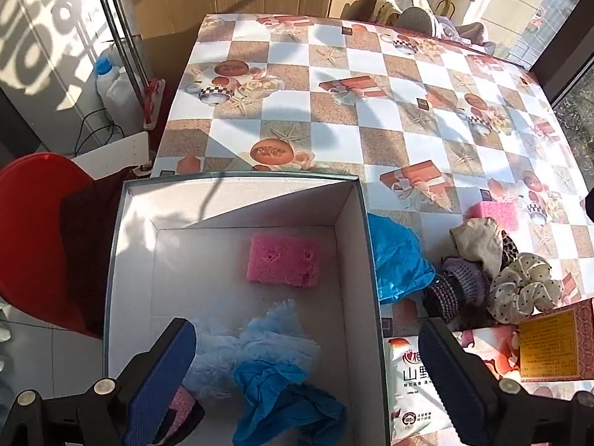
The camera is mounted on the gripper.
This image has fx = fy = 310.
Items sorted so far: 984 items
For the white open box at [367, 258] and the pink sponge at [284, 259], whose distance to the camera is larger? the pink sponge
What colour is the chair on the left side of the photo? The chair on the left is red.
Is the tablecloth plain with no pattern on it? No, the tablecloth has a checkered pattern with pictures such as shells and starfish.
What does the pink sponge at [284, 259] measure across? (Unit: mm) 69 millimetres
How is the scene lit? Bright sunlight with strong shadows
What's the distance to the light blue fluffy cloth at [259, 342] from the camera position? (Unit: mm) 254 millimetres
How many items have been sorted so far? So far, 984 items have been sorted.
